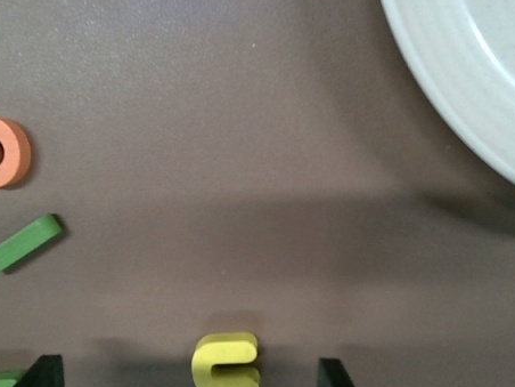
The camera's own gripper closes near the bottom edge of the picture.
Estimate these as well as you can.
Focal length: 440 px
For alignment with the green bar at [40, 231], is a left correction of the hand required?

yes

